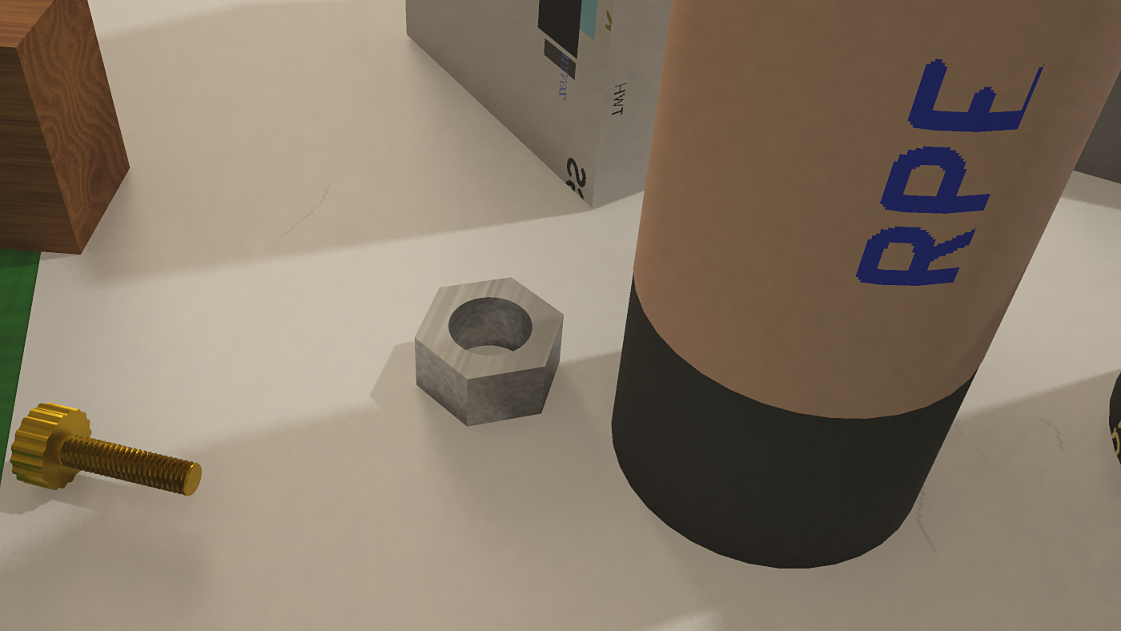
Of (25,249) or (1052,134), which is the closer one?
(1052,134)

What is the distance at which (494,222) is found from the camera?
0.255 meters

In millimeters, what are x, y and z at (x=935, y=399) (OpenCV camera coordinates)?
(57, 13, 166)

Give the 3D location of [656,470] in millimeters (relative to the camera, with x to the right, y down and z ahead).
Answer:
(17, 27, 191)

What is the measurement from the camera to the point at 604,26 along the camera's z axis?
9.02 inches

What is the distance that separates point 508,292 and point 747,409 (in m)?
0.067

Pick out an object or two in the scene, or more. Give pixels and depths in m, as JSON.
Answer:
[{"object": "nut", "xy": [488, 324], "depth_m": 0.222}]

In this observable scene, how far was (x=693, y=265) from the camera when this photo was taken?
15.8cm

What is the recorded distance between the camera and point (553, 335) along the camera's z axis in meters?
0.210

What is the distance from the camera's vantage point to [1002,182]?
135 millimetres

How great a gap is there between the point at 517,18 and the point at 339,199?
0.197 feet

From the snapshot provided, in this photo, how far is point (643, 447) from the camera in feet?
0.629

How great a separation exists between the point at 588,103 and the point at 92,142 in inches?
4.31

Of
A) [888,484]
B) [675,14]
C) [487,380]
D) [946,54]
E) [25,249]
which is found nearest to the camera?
[946,54]

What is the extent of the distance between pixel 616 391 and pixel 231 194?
0.364 ft

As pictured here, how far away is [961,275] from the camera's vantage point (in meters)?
0.145

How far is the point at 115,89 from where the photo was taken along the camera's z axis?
0.285 meters

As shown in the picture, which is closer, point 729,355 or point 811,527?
point 729,355
